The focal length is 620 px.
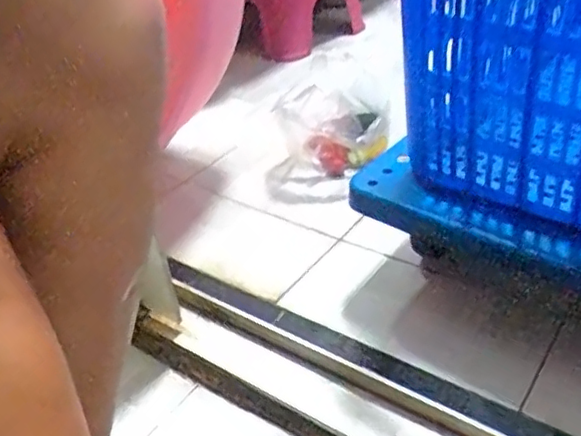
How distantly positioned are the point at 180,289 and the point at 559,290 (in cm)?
40.7

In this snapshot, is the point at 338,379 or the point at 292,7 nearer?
the point at 338,379

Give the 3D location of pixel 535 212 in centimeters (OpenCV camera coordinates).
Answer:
(22.8, -0.5, 57.3)

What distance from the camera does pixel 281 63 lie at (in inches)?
56.19

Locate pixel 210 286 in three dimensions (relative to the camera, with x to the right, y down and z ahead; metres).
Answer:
(-0.095, 0.081, 0.728)

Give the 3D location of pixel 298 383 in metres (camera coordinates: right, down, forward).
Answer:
(0.008, 0.171, 0.637)

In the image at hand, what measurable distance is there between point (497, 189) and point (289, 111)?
0.407m

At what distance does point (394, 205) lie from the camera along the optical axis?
653mm

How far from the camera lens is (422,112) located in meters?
0.606

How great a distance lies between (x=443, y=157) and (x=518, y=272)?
0.133 metres

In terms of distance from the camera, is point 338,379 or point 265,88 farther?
point 265,88

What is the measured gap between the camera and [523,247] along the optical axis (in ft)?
1.860

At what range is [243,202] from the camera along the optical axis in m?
0.919

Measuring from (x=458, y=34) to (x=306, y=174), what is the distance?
51.1 centimetres

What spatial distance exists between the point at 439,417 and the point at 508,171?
0.236 meters

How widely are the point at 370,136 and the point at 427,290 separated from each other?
25.1 cm

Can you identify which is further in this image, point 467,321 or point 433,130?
point 467,321

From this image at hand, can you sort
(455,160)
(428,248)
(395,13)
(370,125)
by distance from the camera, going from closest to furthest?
1. (455,160)
2. (428,248)
3. (370,125)
4. (395,13)

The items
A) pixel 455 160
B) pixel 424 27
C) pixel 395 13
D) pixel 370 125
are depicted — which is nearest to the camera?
pixel 424 27

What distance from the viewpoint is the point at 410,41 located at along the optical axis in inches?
22.63

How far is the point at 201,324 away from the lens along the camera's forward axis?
0.706 meters

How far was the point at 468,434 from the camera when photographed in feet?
1.838

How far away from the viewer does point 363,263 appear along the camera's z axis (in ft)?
2.677
